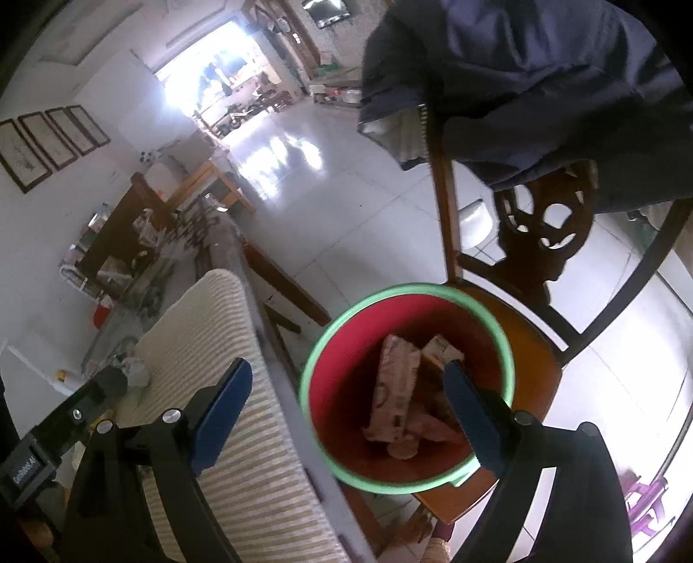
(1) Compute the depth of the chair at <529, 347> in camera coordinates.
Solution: 435 millimeters
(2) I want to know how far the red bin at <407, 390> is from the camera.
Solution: 381 millimeters
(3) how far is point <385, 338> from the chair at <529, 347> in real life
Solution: 309 millimeters
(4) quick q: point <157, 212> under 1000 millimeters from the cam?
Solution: yes
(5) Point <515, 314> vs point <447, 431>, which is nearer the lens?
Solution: point <447, 431>
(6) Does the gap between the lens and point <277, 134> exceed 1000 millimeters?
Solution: yes
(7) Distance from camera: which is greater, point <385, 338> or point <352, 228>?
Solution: point <352, 228>
